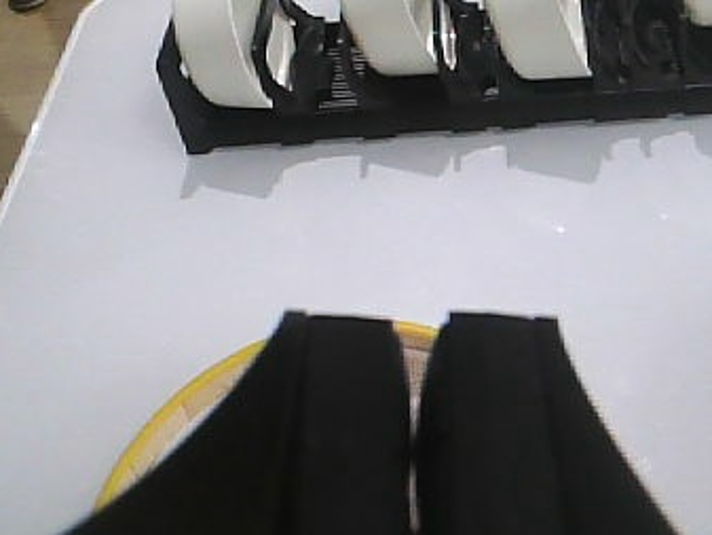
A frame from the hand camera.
depth from camera for point (662, 229)
Reply in plain English.
=> Seen from the camera, point (662, 229) lies at a depth of 60.3 centimetres.
the depth at point (672, 252)? Reply in plain English.
=> The z-distance from the camera to point (672, 252) is 59.1 centimetres.
Where along the depth axis is point (343, 402), counting from the camera? Reply in plain English.
=> Along the camera's viewing axis, point (343, 402) is 9.9 centimetres out.
Seen from the camera, which is farther off, point (81, 282) or point (632, 423)? Reply in plain English.
=> Comparing point (81, 282) with point (632, 423), the object at greater depth is point (81, 282).
farther from camera: point (453, 72) than point (214, 487)? Reply YES or NO.
=> YES
